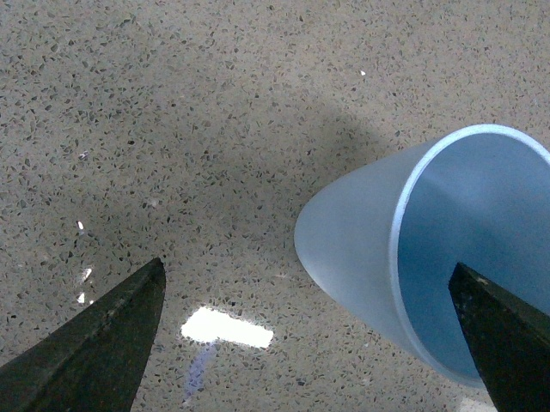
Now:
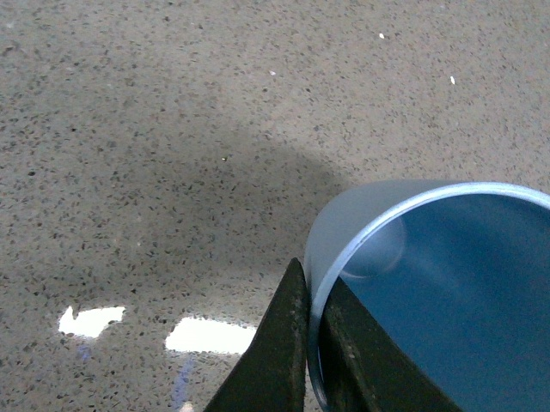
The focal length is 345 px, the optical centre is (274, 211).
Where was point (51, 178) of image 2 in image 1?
[151, 148]
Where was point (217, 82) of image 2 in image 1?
[313, 76]
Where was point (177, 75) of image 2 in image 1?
[276, 64]
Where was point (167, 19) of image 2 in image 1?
[273, 7]
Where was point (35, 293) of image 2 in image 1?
[123, 259]
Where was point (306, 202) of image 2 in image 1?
hidden
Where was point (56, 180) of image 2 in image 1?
[154, 151]
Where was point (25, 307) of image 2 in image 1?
[112, 270]
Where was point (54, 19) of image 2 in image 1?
out of view
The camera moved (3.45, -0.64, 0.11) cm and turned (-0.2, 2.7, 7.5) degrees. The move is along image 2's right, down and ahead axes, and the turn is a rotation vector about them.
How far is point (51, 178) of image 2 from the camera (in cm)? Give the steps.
In image 1: (151, 148)
Lens distortion: small
Corrected for the turn = (151, 148) rotated by (0.2, -2.7, -7.5) degrees = (125, 164)
Parallax in x = 125 − 51 = 74 px
Pixels from centre = 125 − 274 = -149 px
Depth = (focal length × move right − pixels from centre × move ahead) ÷ parallax = (345 × 3.45 − (-149) × 0.11) ÷ 74 = (1190.25 − (-16.39)) ÷ 74 = 1206.64 ÷ 74 = 16.3 cm
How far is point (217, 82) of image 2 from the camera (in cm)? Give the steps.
In image 1: (313, 76)
Lens distortion: small
Corrected for the turn = (313, 76) rotated by (0.2, -2.7, -7.5) degrees = (279, 72)
Parallax in x = 279 − 217 = 62 px
Pixels from centre = 279 − 274 = 5 px
Depth = (focal length × move right − pixels from centre × move ahead) ÷ parallax = (345 × 3.45 − 5 × 0.11) ÷ 62 = (1190.25 − 0.55) ÷ 62 = 1189.7 ÷ 62 = 19.2 cm
